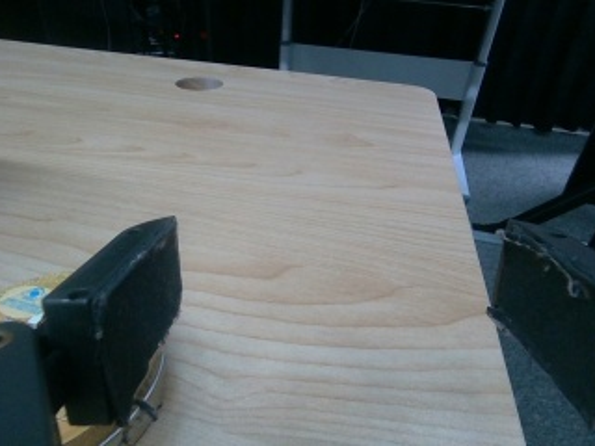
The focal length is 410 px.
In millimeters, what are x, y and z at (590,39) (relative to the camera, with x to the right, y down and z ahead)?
(1325, -830, 1817)

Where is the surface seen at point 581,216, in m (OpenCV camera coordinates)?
(0.988, -0.023, 1.401)

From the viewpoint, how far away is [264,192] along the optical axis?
25.5cm

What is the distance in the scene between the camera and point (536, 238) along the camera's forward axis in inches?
3.28

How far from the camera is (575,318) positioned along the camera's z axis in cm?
7.2

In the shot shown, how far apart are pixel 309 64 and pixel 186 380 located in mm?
1460

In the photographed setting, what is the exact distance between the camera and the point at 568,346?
7.3 centimetres

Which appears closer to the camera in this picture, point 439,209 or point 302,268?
point 302,268

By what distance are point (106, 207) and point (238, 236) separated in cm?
8.1

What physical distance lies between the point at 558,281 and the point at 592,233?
1.545 meters

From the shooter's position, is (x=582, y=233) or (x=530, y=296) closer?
(x=530, y=296)

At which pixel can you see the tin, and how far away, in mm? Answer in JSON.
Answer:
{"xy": [6, 307], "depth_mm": 136}

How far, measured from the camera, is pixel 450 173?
0.292 m

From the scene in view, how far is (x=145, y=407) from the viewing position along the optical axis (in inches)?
4.23

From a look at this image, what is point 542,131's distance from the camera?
2.057 m

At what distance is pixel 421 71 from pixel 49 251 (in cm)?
144.1

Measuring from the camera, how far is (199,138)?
0.315 m

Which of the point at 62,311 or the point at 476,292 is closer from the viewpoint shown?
the point at 62,311
